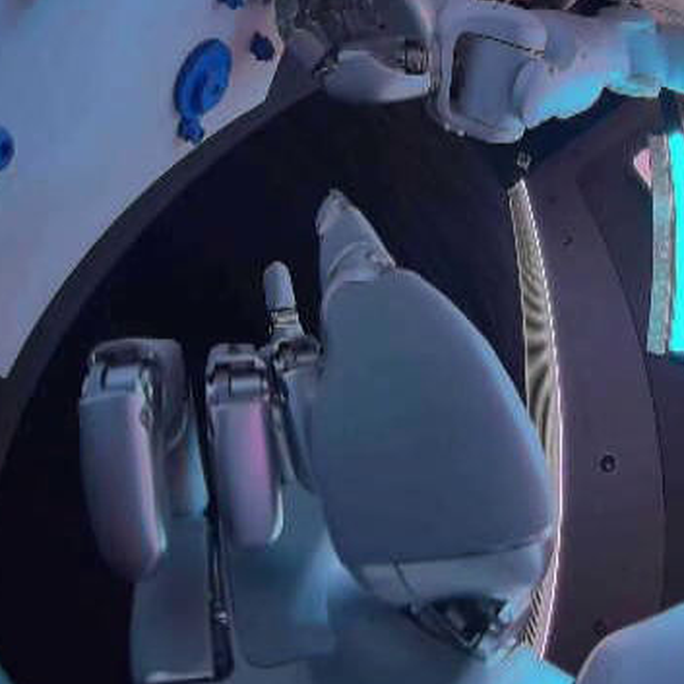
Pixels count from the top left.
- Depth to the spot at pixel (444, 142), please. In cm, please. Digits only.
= 160.5
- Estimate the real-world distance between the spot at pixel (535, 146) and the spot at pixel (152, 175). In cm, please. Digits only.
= 302.6
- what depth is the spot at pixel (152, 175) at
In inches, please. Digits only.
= 7.6
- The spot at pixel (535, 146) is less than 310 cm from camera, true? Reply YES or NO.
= YES
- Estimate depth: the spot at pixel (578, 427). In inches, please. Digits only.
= 39.9
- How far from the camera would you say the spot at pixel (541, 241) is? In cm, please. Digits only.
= 164.1
